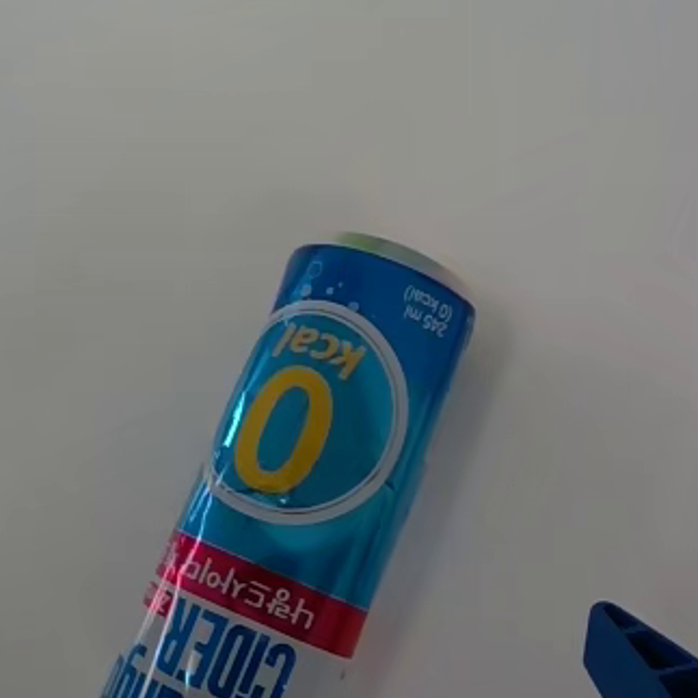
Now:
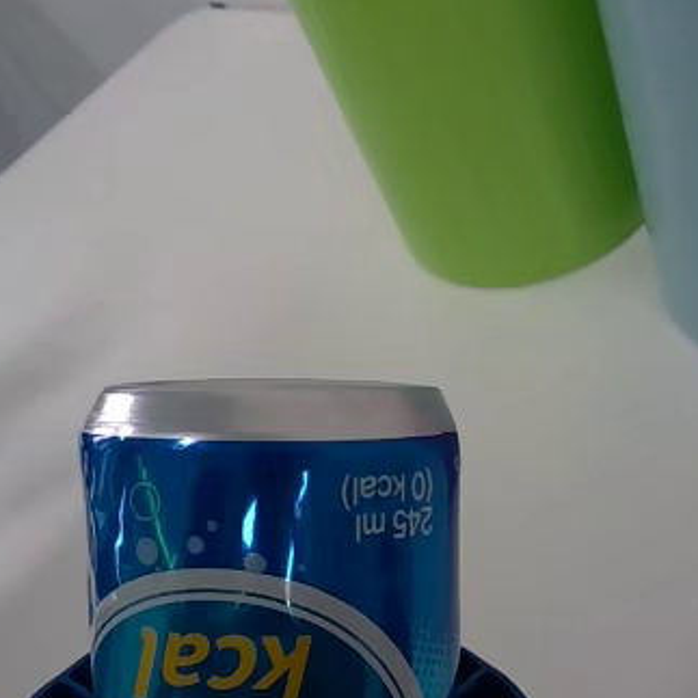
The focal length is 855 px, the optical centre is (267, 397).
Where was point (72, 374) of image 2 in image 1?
out of view
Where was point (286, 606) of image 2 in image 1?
moved
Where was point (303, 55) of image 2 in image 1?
out of view
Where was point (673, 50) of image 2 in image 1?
out of view
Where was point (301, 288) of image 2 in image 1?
out of view
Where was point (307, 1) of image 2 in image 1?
out of view
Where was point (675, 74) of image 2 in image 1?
out of view
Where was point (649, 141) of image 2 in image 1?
out of view
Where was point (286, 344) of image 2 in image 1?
out of view
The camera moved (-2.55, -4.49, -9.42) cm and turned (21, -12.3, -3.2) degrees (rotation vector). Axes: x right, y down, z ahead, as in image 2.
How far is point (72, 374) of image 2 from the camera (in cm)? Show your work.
Match in image 1: out of view, so can't triangulate
Depth by eye ≈ 59.5 cm
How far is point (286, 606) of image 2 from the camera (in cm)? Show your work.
Match in image 1: it moved, so can't triangulate
Depth by eye ≈ 9.6 cm
